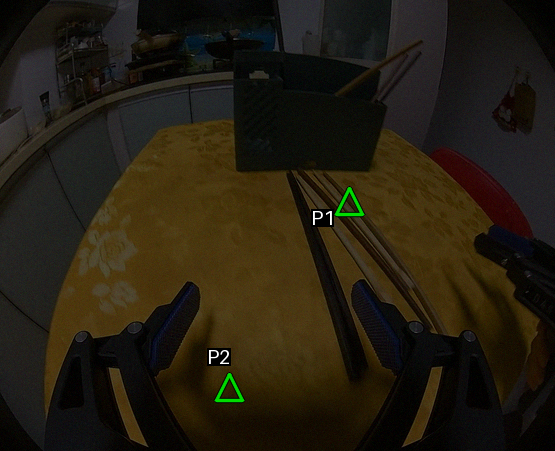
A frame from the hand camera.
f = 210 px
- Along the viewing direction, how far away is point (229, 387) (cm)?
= 10.4
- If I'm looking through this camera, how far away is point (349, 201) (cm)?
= 24.3
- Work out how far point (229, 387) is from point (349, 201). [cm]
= 22.4
